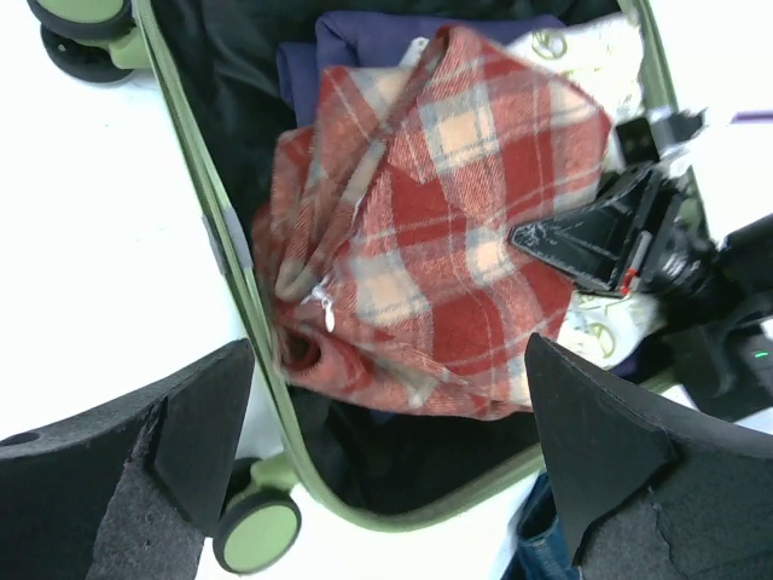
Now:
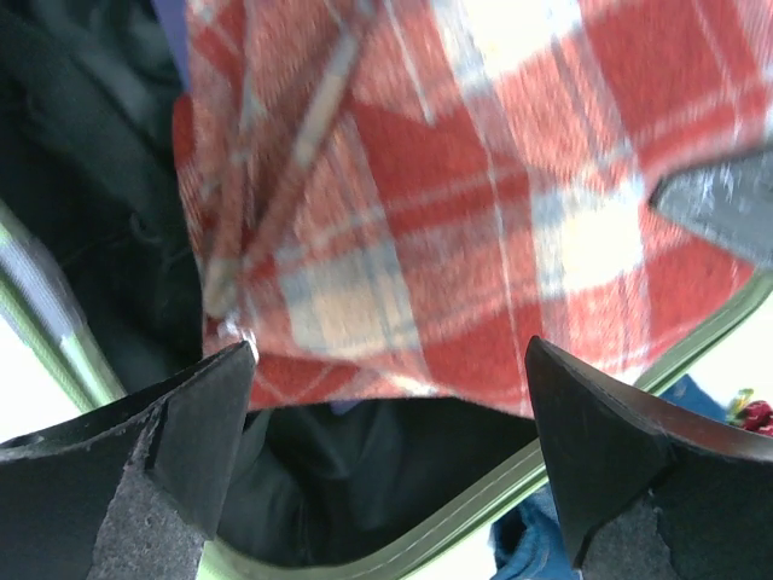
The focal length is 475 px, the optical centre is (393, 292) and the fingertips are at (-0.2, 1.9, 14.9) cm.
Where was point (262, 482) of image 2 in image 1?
[327, 442]
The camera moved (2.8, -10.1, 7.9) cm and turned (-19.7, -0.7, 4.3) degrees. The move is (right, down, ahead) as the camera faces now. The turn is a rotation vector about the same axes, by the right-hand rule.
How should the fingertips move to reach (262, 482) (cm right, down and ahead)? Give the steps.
Same point in image 1: (327, 442)
Lens distortion: small
Without the rotation = (327, 442) rotated by (19.7, 0.7, -4.3) degrees = (341, 278)
Shift in y = 278 - 482 = -204 px
Pixels from centre = 278 - 292 = -14 px
Depth = (focal length × move down - pixels from centre × move ahead) / shift = (475 × (-10.1) - (-14) × 7.9) / (-204) = (-4797.5 - (-110.6)) / (-204) = -4686.9 / (-204) = 23.0 cm
Right of the camera = (x - centre x) × depth / focal length = (262 - 393) × 23.0 / 475 = -6.3 cm
Down from the camera = (y - centre y) × depth / focal length = (482 - 292) × 23.0 / 475 = 9.2 cm
From the fingertips = (right, down, depth) - fingertips = (-6.3, 9.2, 23.0) - (-0.2, 1.9, 14.9) = (-6.1, 7.3, 8.1) cm
Between the fingers? no
